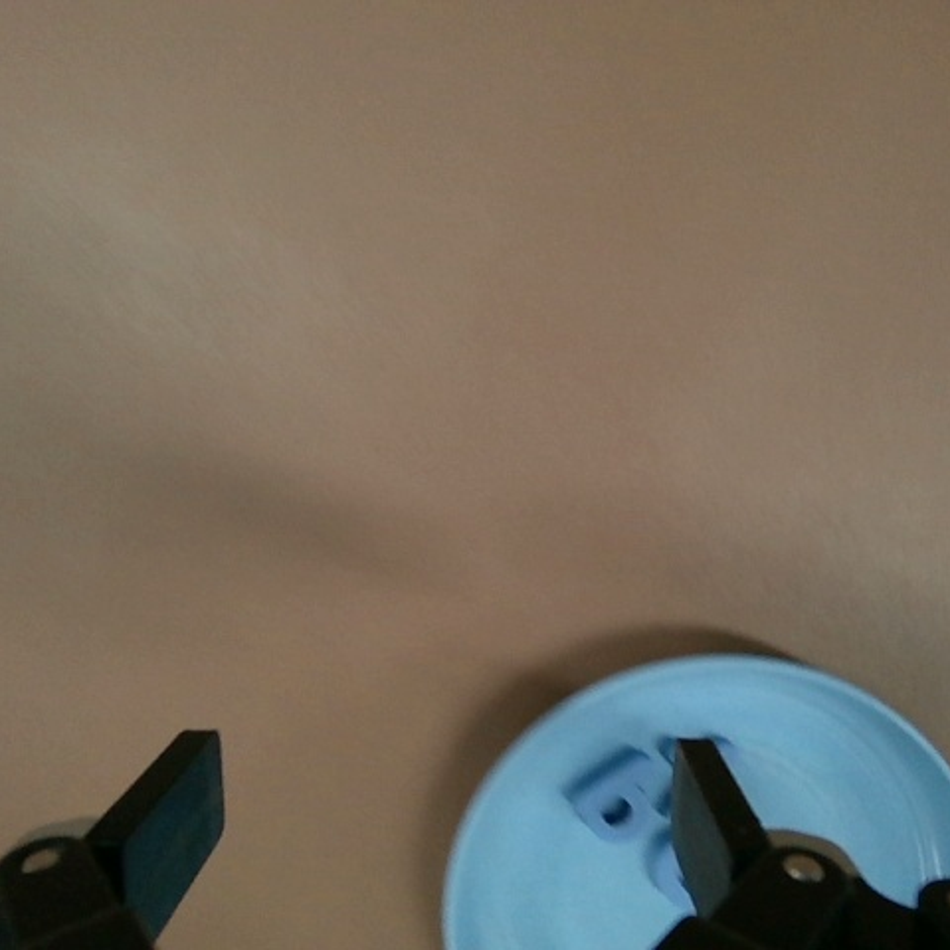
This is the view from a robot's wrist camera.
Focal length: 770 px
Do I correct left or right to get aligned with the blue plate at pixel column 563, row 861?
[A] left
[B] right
B
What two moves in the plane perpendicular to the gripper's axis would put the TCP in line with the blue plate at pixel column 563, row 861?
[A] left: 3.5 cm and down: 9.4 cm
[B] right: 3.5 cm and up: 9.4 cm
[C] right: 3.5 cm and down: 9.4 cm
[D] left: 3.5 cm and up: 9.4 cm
C
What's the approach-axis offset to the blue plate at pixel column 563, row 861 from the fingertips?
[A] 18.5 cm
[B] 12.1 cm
B
